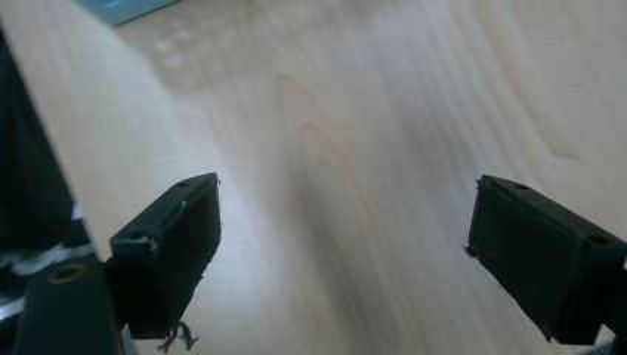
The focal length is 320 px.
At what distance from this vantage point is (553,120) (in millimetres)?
174

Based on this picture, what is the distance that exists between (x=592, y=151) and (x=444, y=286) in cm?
11.0

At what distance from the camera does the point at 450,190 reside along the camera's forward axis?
6.76 inches

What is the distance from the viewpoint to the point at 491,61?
0.17 meters

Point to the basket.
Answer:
(126, 6)

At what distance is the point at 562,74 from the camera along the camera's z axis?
17.5cm

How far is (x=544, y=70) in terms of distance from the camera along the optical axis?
0.574 ft

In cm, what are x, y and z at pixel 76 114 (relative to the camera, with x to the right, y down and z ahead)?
(-12.5, -3.3, 16.9)

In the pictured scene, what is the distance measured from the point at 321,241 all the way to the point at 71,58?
0.17 metres

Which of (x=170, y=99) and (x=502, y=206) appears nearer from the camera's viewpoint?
(x=502, y=206)

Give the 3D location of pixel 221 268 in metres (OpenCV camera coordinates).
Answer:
(-0.048, 0.048, 0.167)

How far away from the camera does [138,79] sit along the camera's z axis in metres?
0.17

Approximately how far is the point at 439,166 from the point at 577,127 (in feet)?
0.26

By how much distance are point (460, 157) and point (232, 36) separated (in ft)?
0.46

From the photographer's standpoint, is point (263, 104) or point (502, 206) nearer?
point (502, 206)

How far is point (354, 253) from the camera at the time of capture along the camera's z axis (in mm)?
169

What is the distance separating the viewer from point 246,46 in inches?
6.77
